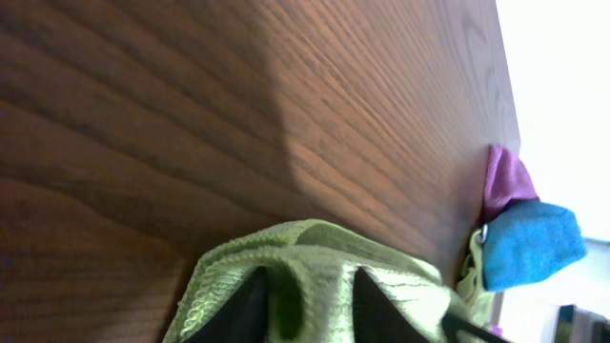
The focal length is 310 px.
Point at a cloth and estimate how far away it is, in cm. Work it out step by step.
Position in the image: (535, 243)
Edges: (483, 254), (579, 229)
Apparent size = sqrt((579 - 483)**2 + (254 - 229)**2) = 99 px
Physical size ~ 14.1 cm
Depth = focal length * physical size / apparent size = 310 * 14.1 / 99 = 44.2 cm
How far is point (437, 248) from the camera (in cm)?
33.9
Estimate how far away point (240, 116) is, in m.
0.11
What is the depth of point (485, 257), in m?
0.45
